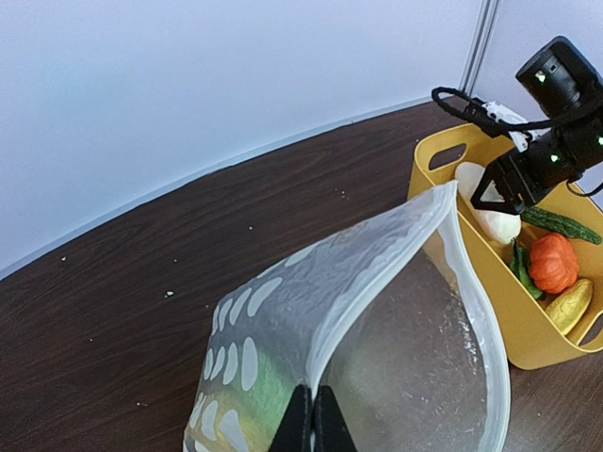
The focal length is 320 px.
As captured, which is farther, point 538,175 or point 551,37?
point 551,37

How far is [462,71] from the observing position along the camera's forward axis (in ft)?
2.14

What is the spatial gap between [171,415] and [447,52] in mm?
817

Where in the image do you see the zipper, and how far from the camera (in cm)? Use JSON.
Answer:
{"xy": [485, 305], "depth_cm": 14.0}

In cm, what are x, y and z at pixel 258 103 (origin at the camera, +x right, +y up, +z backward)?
(-8.2, 21.3, -47.6)

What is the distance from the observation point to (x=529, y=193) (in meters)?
0.28

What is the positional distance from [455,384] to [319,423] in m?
0.11

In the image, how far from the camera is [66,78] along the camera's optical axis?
286 mm

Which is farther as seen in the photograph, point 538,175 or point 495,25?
point 495,25

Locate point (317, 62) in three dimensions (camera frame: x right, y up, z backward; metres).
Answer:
(0.013, 0.286, -0.472)

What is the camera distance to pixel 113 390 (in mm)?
289

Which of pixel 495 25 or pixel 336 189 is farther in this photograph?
pixel 495 25

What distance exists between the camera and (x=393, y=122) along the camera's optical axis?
571mm

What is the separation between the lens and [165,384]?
0.30m

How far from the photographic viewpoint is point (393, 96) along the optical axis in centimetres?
61.3

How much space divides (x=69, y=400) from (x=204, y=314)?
21.7 centimetres

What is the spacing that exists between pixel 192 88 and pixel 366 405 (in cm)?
43.9

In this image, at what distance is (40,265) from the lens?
0.39m
